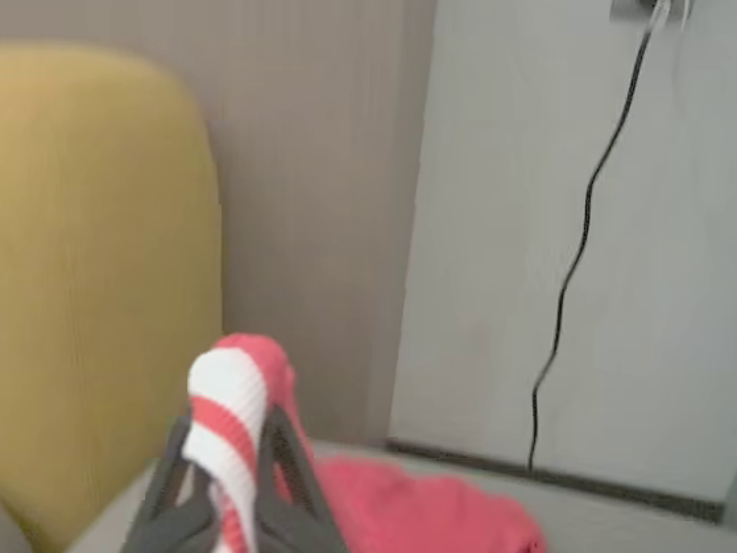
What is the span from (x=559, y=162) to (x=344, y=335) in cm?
36.9

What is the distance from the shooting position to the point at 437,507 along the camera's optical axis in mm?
406

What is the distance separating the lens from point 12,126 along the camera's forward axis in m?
0.467

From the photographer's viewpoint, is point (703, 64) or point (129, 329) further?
point (703, 64)

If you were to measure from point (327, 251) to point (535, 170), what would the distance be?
33.4 cm

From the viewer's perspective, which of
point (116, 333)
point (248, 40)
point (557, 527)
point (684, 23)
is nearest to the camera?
point (557, 527)

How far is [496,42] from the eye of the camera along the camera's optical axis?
89.0cm

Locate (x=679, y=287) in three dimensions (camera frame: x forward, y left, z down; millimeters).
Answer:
(929, -394, 19)

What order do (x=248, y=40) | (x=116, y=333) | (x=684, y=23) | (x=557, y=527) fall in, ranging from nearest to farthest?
1. (x=557, y=527)
2. (x=116, y=333)
3. (x=248, y=40)
4. (x=684, y=23)

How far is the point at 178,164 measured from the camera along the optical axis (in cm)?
65.0

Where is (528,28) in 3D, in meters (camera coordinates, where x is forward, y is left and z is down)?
(0.877, -0.185, -0.296)

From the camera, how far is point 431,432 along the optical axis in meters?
1.068

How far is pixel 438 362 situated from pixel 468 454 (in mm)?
168

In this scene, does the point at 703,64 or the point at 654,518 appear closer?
the point at 654,518

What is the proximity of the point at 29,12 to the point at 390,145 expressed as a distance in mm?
435

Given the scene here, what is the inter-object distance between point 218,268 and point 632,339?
0.579 m

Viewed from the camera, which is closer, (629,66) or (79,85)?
(79,85)

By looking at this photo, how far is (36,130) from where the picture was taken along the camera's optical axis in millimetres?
476

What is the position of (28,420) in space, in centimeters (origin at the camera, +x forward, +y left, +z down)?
(51.9, 30.1, 12.5)

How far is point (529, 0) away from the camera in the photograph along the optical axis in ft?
2.845

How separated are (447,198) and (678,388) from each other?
412mm

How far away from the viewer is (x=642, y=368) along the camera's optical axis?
38.22 inches

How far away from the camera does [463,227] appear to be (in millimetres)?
967
